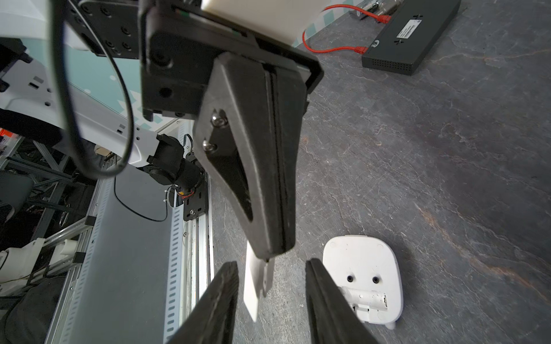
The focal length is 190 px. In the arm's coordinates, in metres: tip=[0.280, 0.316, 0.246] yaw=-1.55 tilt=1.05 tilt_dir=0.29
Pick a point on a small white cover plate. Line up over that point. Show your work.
Small white cover plate: at (253, 283)
Where the gripper would land: (272, 276)
Offset right in the image ≈ -0.011 m
Offset up in the image ≈ -0.003 m
Image right, in the arm's axes = (cos(yaw), sin(yaw)) = (cos(-1.55), sin(-1.55)) = (0.021, -1.000)
Image up, in the arm's axes = (-sin(yaw), cos(yaw)) = (1.000, 0.021)
Move = offset right * image right + offset up * image up = -0.011 * (0.021, -1.000) + (-0.003) * (1.000, 0.021) = (-0.003, 0.011) m
New position = tip + move = (0.280, 0.316) + (-0.003, 0.011) = (0.277, 0.327) m
Distance to move = sqrt((-0.003)^2 + 0.011^2) = 0.011 m
Lined up already (within 0.02 m)? 0.011 < 0.02, so yes
